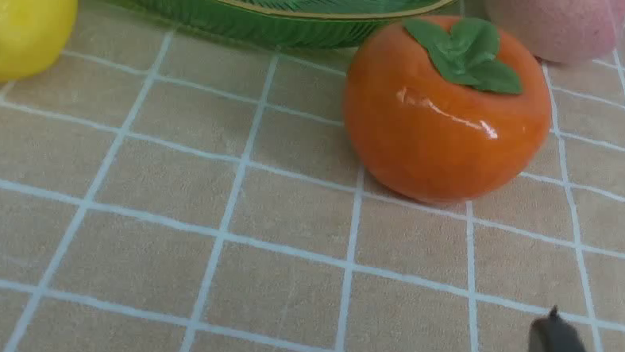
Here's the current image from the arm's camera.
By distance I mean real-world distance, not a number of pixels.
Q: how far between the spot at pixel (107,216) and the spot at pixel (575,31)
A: Around 24.7cm.
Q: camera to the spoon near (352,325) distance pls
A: This photo doesn't show any spoon.
